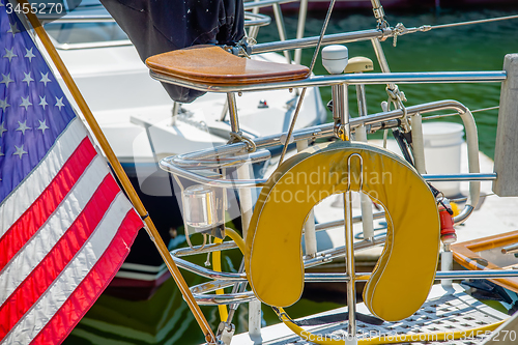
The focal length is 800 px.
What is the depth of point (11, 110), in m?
2.332
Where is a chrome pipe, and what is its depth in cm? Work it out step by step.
Location: (345, 80)
Edge pixels: (152, 77), (504, 77)
Span in pixels = 504 − 152 = 352 px
True span ≈ 99.6 cm
Distance = focal length × true span ÷ span in pixels = 800 × 99.6 ÷ 352 = 226.4 cm
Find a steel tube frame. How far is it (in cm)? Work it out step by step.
Location: (320, 131)
Edge pixels: (163, 160), (461, 104)
Span in pixels = √((461 − 163)² + (160 − 104)²) = 303 px
True span ≈ 101.3 cm
Distance = focal length × true span ÷ span in pixels = 800 × 101.3 ÷ 303 = 267.5 cm
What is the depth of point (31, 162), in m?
2.334
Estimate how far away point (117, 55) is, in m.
4.903
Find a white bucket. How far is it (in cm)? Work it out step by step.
Location: (443, 152)
Edge pixels: (440, 122), (448, 196)
Span in pixels = √((448 − 440)² + (196 − 122)²) = 74 px
True span ≈ 40.4 cm
Distance = focal length × true span ÷ span in pixels = 800 × 40.4 ÷ 74 = 436.8 cm
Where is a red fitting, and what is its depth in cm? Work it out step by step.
Location: (447, 227)
Edge pixels: (441, 205), (450, 243)
Span in pixels = √((450 − 441)² + (243 − 205)²) = 39 px
True span ≈ 13.3 cm
Distance = focal length × true span ÷ span in pixels = 800 × 13.3 ÷ 39 = 272.8 cm
